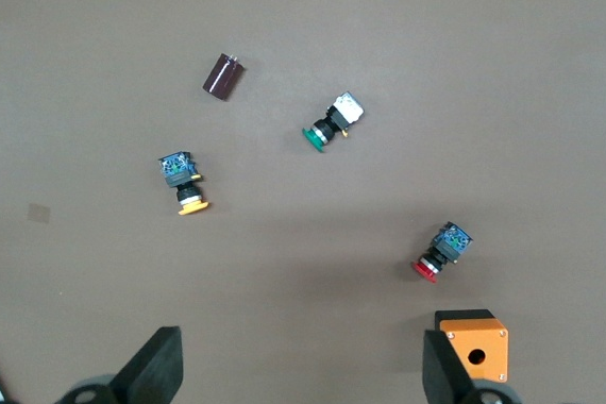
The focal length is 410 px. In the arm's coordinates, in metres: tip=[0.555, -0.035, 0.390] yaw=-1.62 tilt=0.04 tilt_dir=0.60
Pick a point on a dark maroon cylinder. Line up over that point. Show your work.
Dark maroon cylinder: pixel (228, 70)
Where the gripper would land: (329, 208)
Offset right in the picture ~ -0.124 m
Offset up in the picture ~ 0.178 m
Picture right, in the arm's axes = (cos(yaw), sin(yaw)) = (cos(-1.62), sin(-1.62)) = (-0.049, -0.999)
Picture up, in the arm's axes = (-sin(yaw), cos(yaw)) = (0.999, -0.049)
Move = offset right * picture right + offset up * picture up = -0.124 * (-0.049, -0.999) + 0.178 * (0.999, -0.049) = (0.184, 0.115) m
New position = tip + move = (0.555, -0.035) + (0.184, 0.115) = (0.739, 0.080) m
Length of the move = sqrt(0.184**2 + 0.115**2) = 0.217 m
Already lined up (within 0.02 m)? 0.217 >= 0.02, so no
